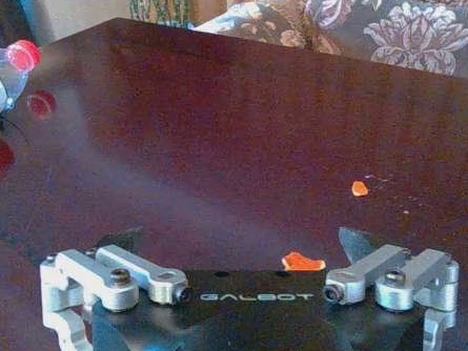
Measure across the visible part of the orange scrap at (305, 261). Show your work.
Physical size ≈ 2.6 cm
Endpoints: (281, 261), (325, 261)
Apparent size = 325 − 281 = 44 px
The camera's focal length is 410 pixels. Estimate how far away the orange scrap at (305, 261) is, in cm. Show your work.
Depth = focal length × physical size / apparent size = 410 × 2.6 / 44 = 24.2 cm
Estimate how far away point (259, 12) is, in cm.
135.8
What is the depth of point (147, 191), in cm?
30.4
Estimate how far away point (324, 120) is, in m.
0.36
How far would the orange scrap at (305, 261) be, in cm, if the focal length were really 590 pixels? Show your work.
Depth = focal length × physical size / apparent size = 590 × 2.6 / 44 = 34.9 cm
